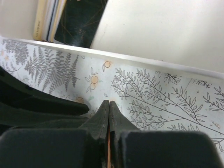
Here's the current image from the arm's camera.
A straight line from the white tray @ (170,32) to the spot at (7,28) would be 20.8cm long.
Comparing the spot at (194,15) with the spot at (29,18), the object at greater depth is the spot at (29,18).
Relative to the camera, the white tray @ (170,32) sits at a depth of 15.6cm.
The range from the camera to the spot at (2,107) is 13.5cm.
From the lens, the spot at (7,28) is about 20.2cm away.
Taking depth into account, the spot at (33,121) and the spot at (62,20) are 13.7cm apart.
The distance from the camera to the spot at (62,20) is 20.6cm.
